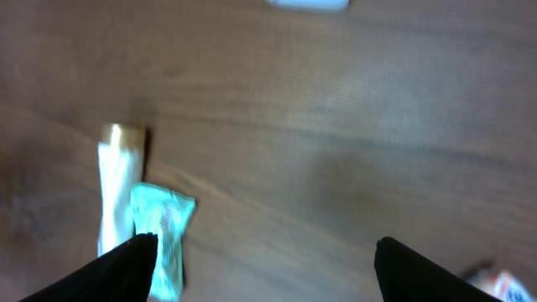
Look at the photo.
1. Is it true that the gold cap at x=123, y=135 is anywhere but the right half of the image?
yes
2. Left or right: which direction should I push the teal packet at x=163, y=208 to widen its gap from the photo's centre line?
left
3. The teal packet at x=163, y=208 should sit in the middle of the final image. Adding canvas is not allowed, only trimming: which side, right or left?
right
4. Bucketing x into two bins where bin 0 is the left half, which does the gold cap at x=123, y=135 fall in, column 1 or column 0?
column 0
5. If the photo is cropped starting at the lower edge, would the teal packet at x=163, y=208 be removed before the gold cap at x=123, y=135?
yes
